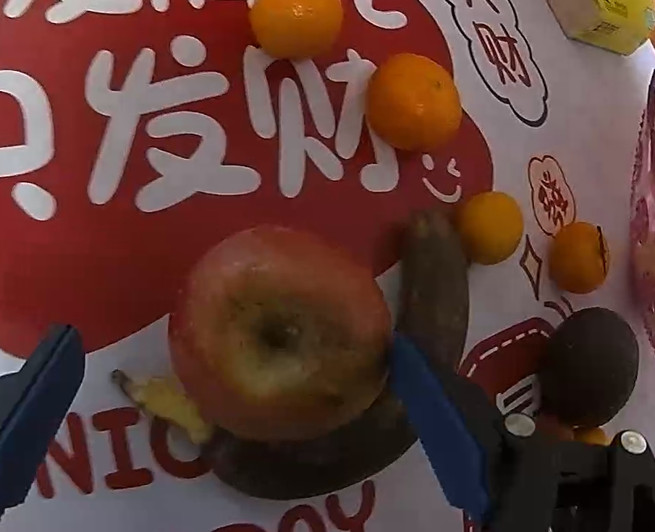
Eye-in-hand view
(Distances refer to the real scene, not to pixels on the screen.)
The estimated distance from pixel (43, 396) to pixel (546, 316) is 243 mm.
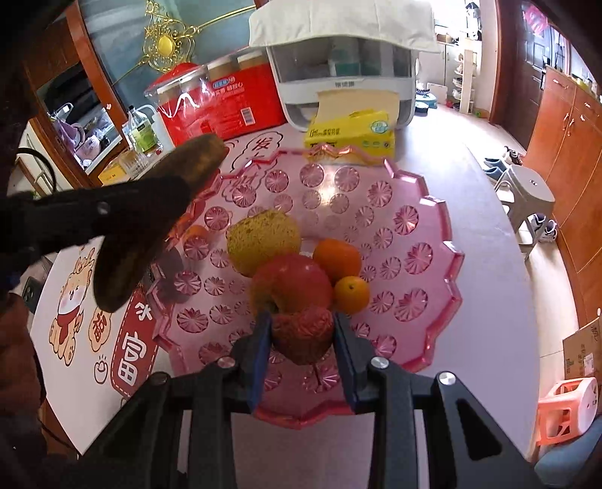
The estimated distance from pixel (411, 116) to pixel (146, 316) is 539 mm.
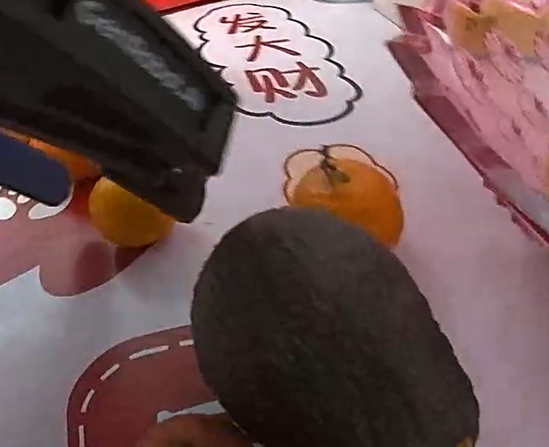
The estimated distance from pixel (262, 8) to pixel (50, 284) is 319 mm.
